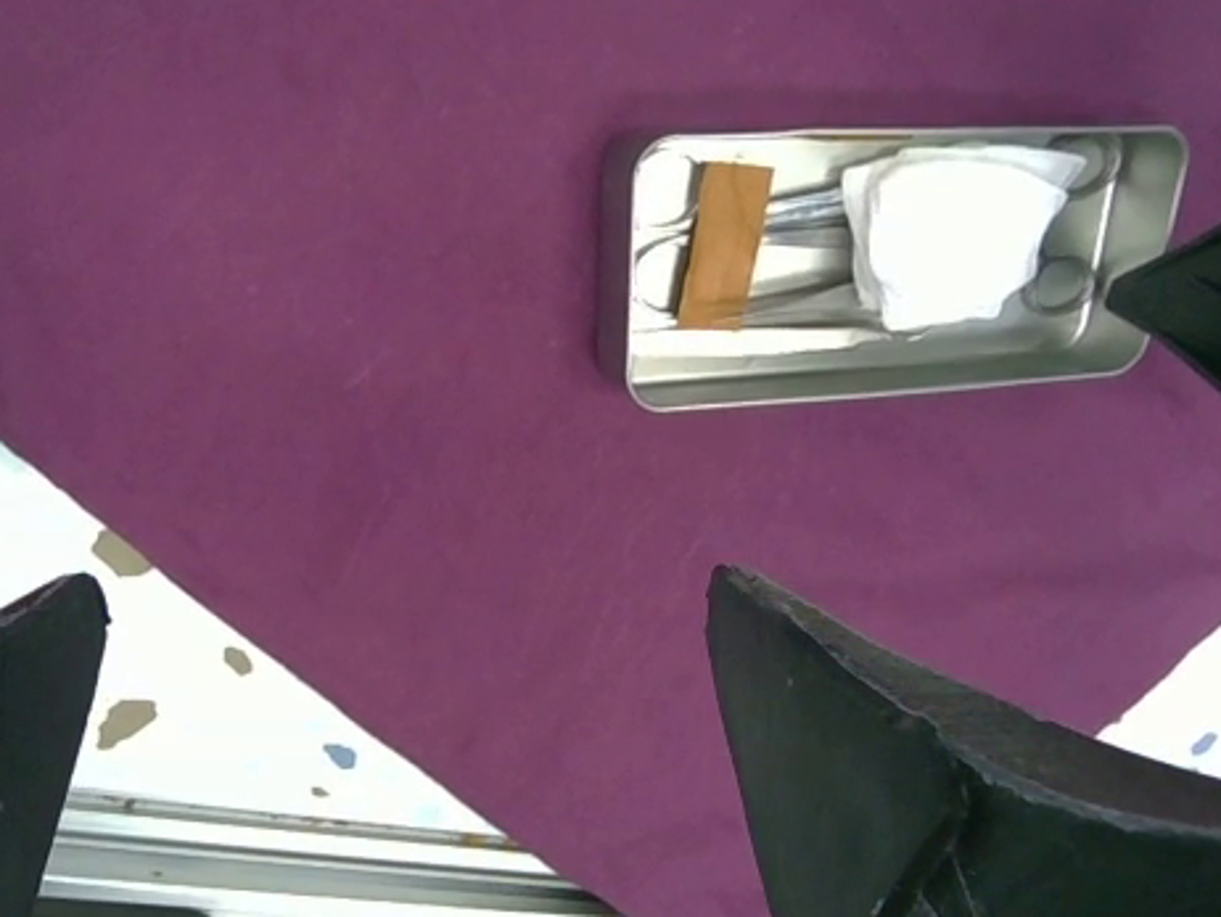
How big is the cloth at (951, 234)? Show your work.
Real size: about 6.9 cm
Edges: (855, 247), (1049, 221)
Size in pixels = sqrt((1049 - 855)^2 + (247 - 221)^2) = 196 px
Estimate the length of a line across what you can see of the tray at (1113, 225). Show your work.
Real size: about 9.3 cm
Edges: (889, 130), (899, 391)
Size in pixels = sqrt((899 - 889)^2 + (391 - 130)^2) = 261 px
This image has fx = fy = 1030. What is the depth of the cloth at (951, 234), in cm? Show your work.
Distance = focal length * real size / size in pixels = 1030 * 6.9 / 196 = 36.3 cm
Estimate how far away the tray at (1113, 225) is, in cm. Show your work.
Distance = focal length * real size / size in pixels = 1030 * 9.3 / 261 = 36.7 cm
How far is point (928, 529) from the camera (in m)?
0.41
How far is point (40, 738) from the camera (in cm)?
12.3
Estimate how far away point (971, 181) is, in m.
0.34
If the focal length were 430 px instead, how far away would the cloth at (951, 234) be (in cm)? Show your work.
Distance = focal length * real size / size in pixels = 430 * 6.9 / 196 = 15.1 cm
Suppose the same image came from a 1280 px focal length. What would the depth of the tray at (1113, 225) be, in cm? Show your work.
Distance = focal length * real size / size in pixels = 1280 * 9.3 / 261 = 45.6 cm
